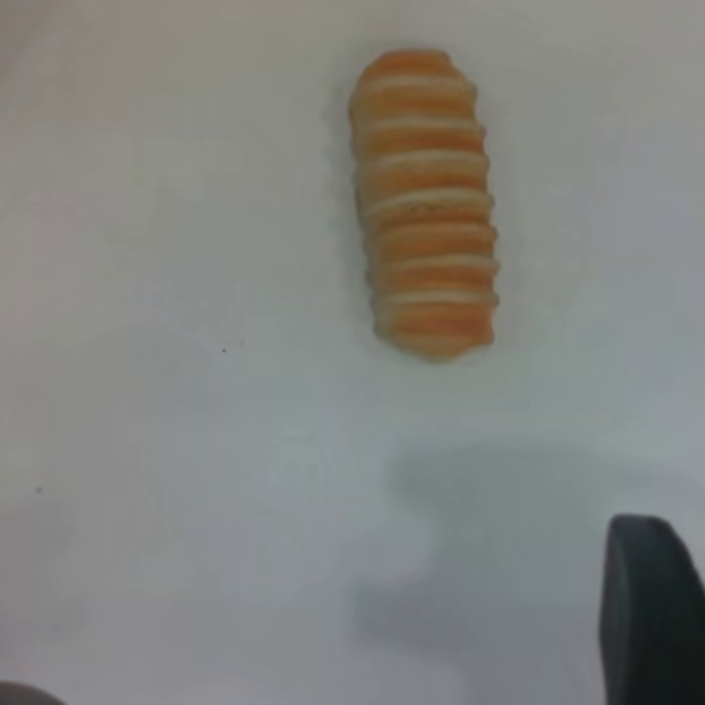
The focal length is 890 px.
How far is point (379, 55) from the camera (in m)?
0.448
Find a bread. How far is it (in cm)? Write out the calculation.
Pixel: (417, 135)
Edges: (408, 51), (442, 359)
Size in pixels = √((442 − 408)² + (359 − 51)²) = 310 px
Physical size ≈ 14.3 cm
Depth = focal length × physical size ÷ size in pixels = 890 × 14.3 ÷ 310 = 41.1 cm
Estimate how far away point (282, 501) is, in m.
0.415
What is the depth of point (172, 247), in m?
0.427
